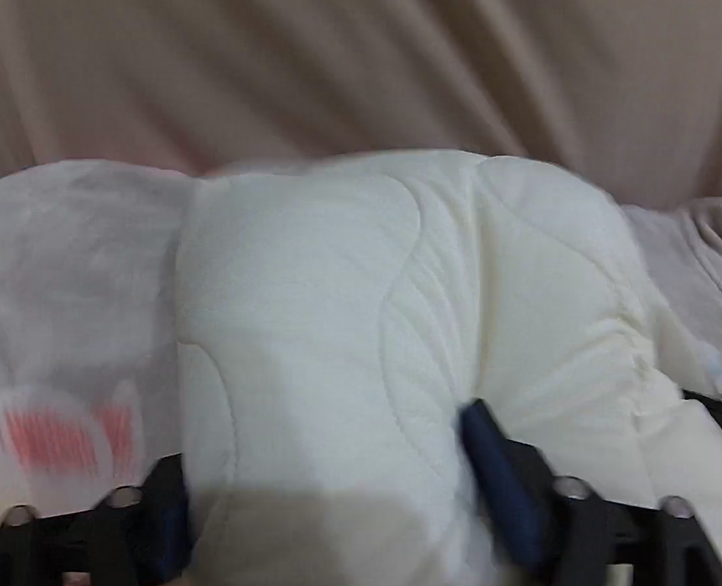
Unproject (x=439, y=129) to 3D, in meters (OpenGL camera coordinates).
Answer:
(0.080, 0.164, -0.375)

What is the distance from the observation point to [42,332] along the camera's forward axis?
0.665 ft

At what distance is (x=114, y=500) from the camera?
6.7 cm

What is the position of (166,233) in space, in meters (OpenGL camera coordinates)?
(-0.155, 0.049, -0.295)

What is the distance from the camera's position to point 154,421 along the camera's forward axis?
186 mm

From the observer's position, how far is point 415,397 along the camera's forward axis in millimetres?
102

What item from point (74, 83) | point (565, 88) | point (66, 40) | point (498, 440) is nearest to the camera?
point (498, 440)

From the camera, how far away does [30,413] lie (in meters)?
0.163

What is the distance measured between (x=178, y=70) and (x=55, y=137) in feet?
0.482

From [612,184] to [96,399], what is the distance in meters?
0.617

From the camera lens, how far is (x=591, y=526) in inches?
2.40

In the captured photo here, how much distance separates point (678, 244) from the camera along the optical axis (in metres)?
0.427

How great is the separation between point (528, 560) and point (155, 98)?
15.73 inches

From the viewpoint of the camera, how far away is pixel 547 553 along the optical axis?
0.205 ft

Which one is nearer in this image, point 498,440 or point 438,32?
point 498,440

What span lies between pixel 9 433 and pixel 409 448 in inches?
8.66

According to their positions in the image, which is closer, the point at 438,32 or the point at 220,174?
the point at 438,32

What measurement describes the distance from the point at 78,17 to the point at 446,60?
0.340 meters

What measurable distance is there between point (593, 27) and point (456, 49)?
0.172 meters

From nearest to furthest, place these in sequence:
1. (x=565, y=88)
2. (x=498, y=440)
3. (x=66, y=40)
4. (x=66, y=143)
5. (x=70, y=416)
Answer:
(x=498, y=440)
(x=70, y=416)
(x=66, y=40)
(x=66, y=143)
(x=565, y=88)

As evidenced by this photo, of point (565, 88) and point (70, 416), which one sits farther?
point (565, 88)

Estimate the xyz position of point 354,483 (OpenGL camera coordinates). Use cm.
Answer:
(-0.1, -4.2, -8.2)

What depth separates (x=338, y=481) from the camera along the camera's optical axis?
0.081m
